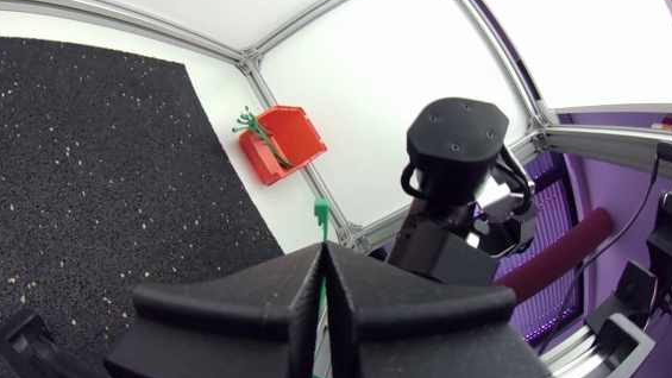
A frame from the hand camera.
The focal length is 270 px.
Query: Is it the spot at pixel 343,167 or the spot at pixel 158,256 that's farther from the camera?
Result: spot at pixel 343,167
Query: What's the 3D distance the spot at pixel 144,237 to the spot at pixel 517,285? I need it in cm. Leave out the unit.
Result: 248.2
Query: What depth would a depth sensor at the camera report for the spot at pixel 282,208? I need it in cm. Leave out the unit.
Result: 62.5
